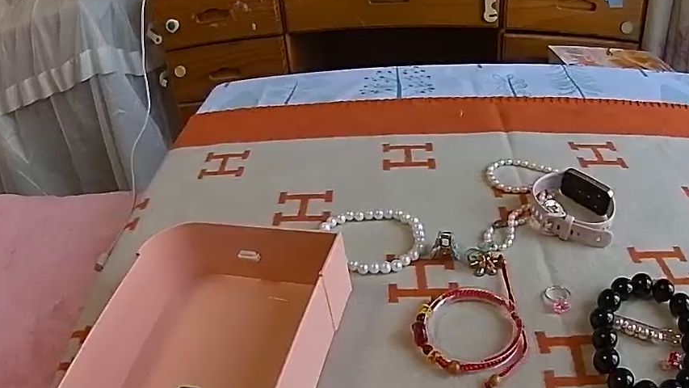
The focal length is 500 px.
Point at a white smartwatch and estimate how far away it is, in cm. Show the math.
Pixel: (573, 183)
Endpoints: (530, 196), (614, 214)
Size in pixels = sqrt((614 - 530)^2 + (214 - 196)^2) = 86 px
Physical size: about 6.7 cm
Depth = focal length * physical size / size in pixels = 500 * 6.7 / 86 = 39.0 cm
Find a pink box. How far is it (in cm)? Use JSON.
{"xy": [227, 311], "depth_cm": 30.6}
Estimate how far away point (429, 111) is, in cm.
49.5
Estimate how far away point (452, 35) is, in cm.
106.8
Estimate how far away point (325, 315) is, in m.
0.274
